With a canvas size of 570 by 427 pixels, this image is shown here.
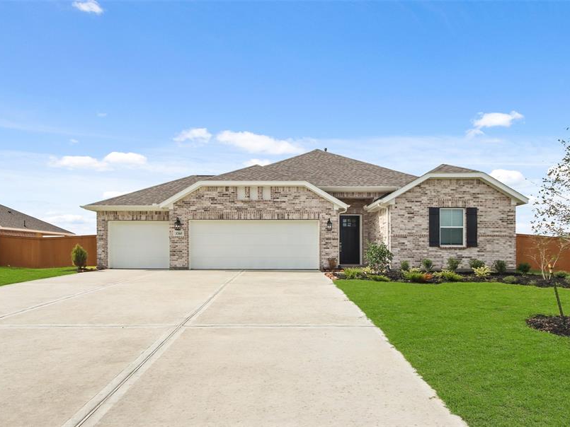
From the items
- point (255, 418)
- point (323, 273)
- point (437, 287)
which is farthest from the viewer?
point (323, 273)

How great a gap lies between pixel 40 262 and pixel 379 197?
657 inches

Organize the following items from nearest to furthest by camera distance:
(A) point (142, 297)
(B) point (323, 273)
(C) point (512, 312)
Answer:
(C) point (512, 312) → (A) point (142, 297) → (B) point (323, 273)

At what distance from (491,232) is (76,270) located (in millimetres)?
17255

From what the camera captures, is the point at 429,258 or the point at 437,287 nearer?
the point at 437,287

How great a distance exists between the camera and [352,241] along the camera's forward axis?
787 inches

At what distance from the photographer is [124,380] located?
4725 millimetres

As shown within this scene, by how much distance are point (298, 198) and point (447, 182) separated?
6.01 m

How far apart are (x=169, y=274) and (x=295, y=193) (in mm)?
6006

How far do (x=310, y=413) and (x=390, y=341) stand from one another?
9.04 feet

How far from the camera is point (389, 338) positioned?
6.44 metres

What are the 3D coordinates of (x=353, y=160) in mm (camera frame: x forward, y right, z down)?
(23072, 3688, -2828)

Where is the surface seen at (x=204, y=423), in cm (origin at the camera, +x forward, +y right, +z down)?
(368, -68, 180)

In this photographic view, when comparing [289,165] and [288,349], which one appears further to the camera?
[289,165]

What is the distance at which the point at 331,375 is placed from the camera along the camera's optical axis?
16.1ft

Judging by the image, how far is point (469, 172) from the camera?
665 inches

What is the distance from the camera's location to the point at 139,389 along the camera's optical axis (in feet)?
14.7

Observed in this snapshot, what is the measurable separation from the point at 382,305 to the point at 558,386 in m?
4.80

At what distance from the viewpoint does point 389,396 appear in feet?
14.0

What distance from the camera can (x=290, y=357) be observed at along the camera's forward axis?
220 inches

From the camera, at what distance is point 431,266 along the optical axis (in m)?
16.7

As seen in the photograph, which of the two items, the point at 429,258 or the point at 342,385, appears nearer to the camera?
the point at 342,385

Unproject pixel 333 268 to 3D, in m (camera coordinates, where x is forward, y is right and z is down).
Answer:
(17.57, 1.97, 2.27)
